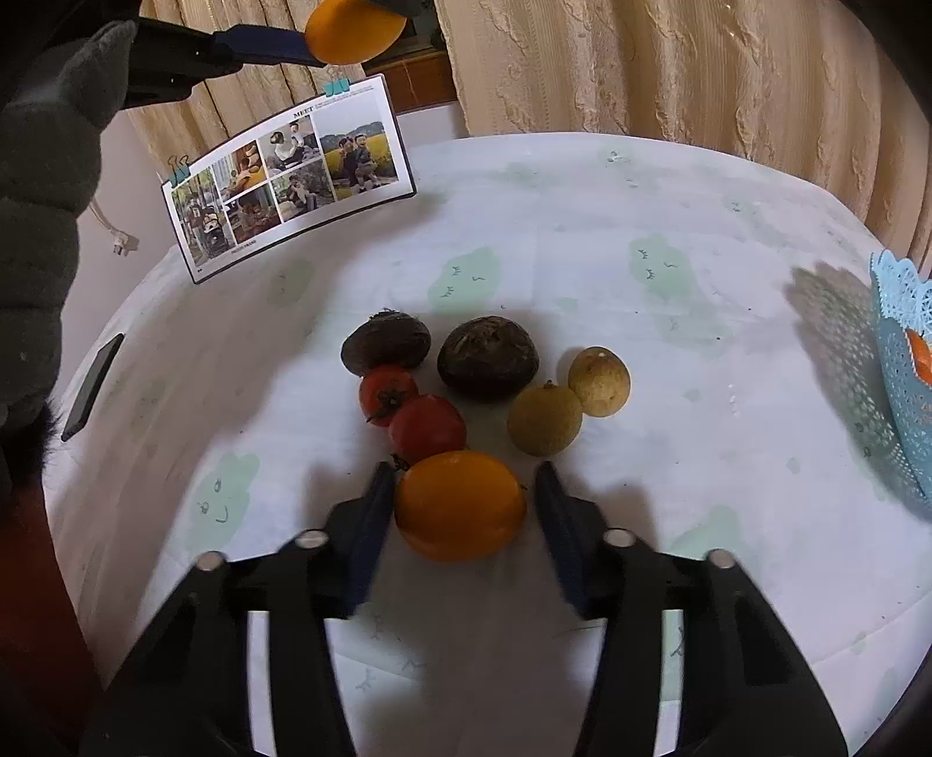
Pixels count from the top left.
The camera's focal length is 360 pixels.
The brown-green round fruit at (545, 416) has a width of 2.6 centimetres.
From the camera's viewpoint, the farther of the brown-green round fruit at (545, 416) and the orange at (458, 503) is the brown-green round fruit.
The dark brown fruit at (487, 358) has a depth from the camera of 14.3 centimetres.
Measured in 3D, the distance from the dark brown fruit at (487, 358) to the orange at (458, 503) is 6.3 centimetres.
